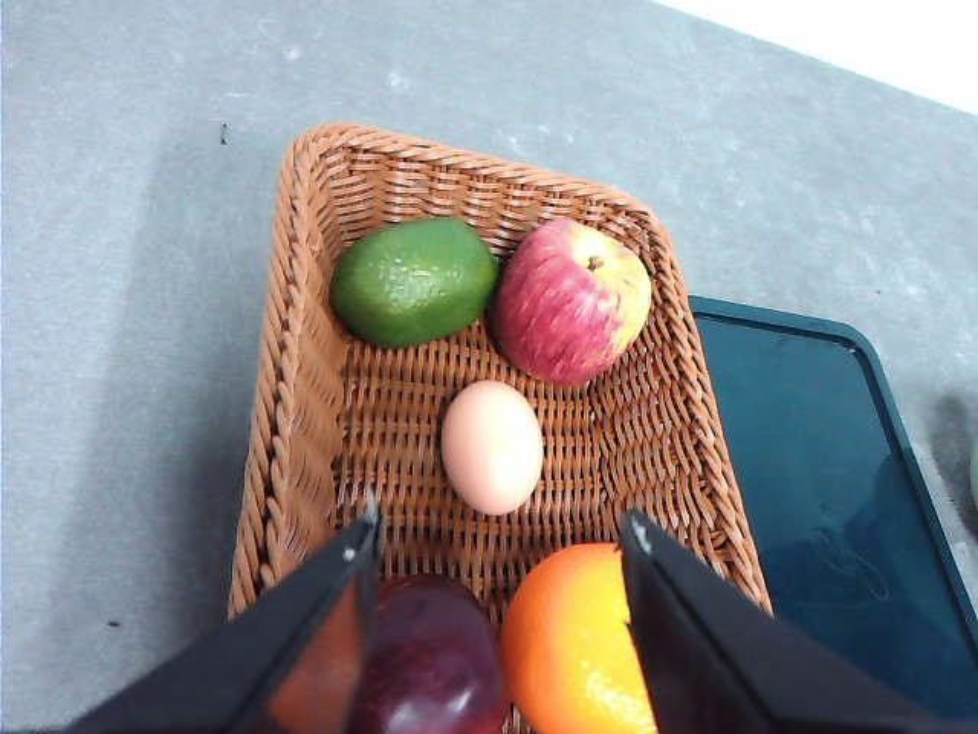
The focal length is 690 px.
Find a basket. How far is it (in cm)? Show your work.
Pixel: (347, 413)
Edges: (499, 620), (514, 163)
Apparent span = √((514 − 499)² + (620 − 163)²) = 457 px
Real span ≈ 21.4 cm
Distance from the camera = focal length × real span / apparent span = 690 × 21.4 / 457 = 32.3 cm
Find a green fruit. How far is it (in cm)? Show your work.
Pixel: (413, 283)
Edges: (334, 308), (492, 256)
Apparent span = √((492 − 334)² + (308 − 256)²) = 166 px
Real span ≈ 7.4 cm
Distance from the camera = focal length × real span / apparent span = 690 × 7.4 / 166 = 30.8 cm
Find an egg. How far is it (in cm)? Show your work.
Pixel: (491, 428)
Edges: (492, 381), (492, 514)
Apparent span = 514 − 381 = 133 px
Real span ≈ 5.6 cm
Distance from the camera = focal length × real span / apparent span = 690 × 5.6 / 133 = 29.1 cm
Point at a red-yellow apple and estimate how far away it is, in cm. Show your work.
Pixel: (572, 302)
Edges: (534, 375), (605, 234)
Apparent span = √((605 − 534)² + (375 − 234)²) = 158 px
Real span ≈ 7.4 cm
Distance from the camera = focal length × real span / apparent span = 690 × 7.4 / 158 = 32.3 cm
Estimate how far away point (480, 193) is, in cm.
34.7
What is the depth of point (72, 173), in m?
0.330
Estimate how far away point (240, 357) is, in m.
0.313
